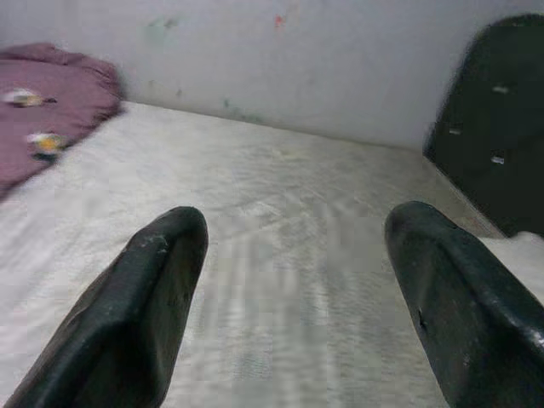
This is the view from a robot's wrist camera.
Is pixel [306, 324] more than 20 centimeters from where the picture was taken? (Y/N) Y
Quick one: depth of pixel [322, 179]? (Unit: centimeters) Estimated at 104.3 centimeters.
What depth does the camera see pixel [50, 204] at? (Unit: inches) Estimated at 28.4 inches.
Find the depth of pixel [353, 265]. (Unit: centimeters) 73.2 centimeters, roughly.
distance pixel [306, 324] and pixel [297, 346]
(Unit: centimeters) They're about 4.6 centimeters apart.
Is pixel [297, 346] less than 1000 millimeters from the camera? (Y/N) Y
